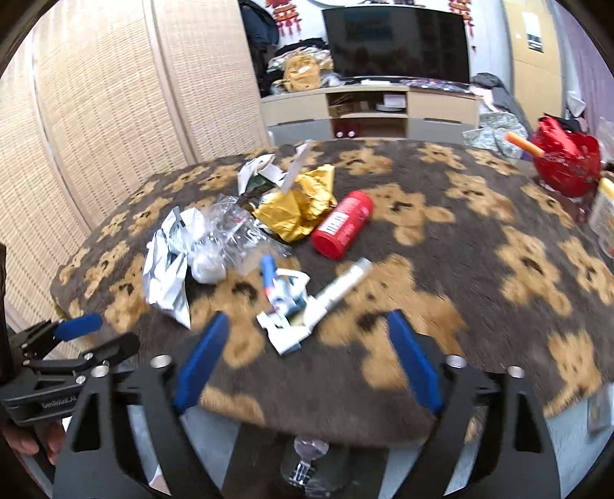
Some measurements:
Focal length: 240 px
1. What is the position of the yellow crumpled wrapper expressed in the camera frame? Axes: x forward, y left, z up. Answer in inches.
(9.6, 0.1, 2.0)
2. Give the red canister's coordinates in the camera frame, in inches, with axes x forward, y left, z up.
(9.0, -1.4, 1.0)
